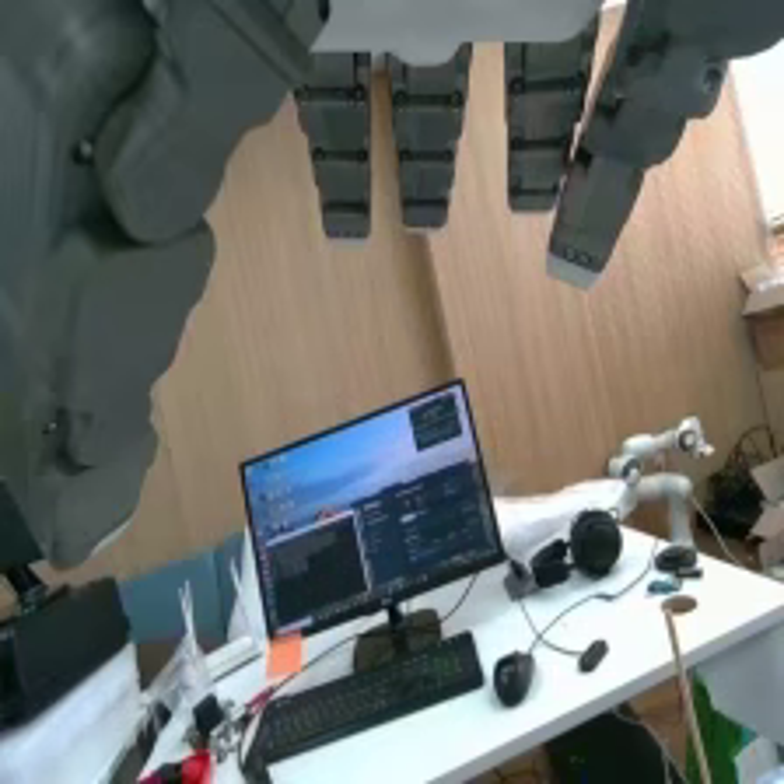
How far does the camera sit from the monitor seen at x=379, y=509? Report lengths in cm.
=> 107.8 cm
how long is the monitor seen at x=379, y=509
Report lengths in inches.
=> 21.1 in
